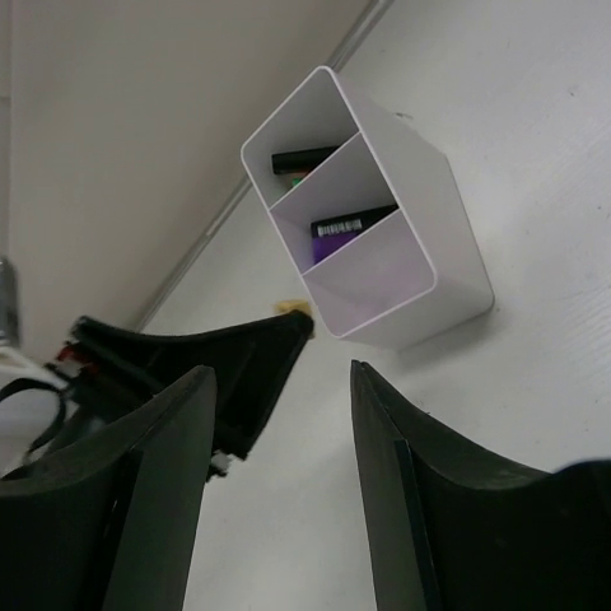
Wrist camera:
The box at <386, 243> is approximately 14.2 centimetres in width.
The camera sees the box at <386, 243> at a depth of 33.0 centimetres.
